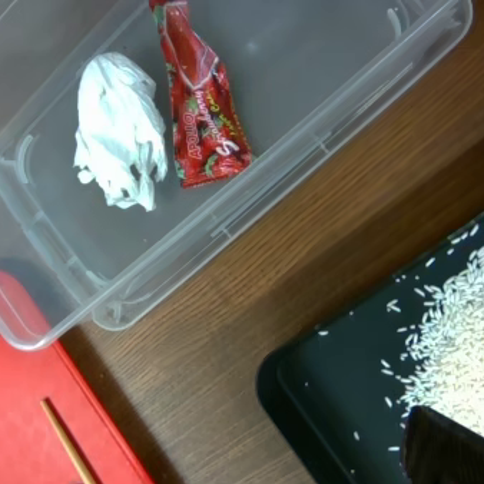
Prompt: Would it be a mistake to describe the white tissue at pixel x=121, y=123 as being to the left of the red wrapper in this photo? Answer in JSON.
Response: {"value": "no"}

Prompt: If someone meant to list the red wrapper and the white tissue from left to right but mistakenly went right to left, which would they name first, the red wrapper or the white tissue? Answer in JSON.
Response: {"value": "the red wrapper"}

